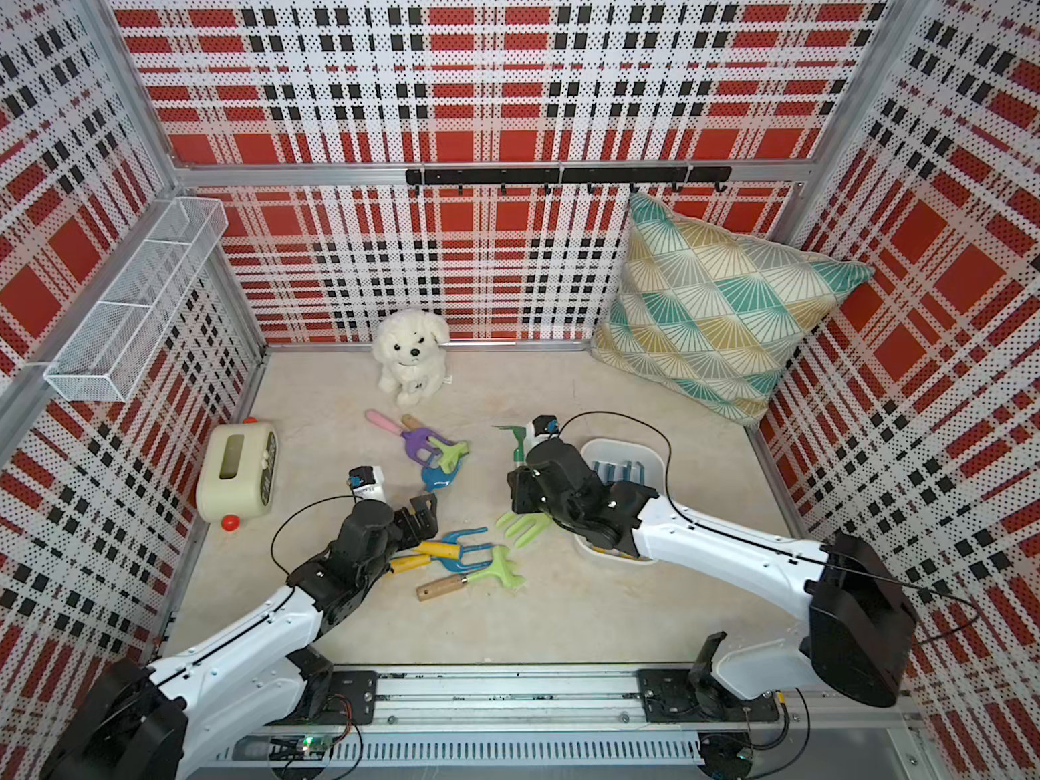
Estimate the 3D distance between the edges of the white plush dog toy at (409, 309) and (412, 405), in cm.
22.4
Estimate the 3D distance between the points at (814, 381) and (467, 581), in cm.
76.7
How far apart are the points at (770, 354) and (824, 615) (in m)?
0.63
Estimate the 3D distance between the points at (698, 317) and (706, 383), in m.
0.15
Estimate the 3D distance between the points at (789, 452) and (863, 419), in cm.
21.2
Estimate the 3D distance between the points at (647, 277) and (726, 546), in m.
0.63
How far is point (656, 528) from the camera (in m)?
0.55
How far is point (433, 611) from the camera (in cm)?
83.4
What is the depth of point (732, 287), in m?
0.89
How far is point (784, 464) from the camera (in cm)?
104.4
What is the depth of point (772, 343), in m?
0.90
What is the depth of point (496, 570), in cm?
85.8
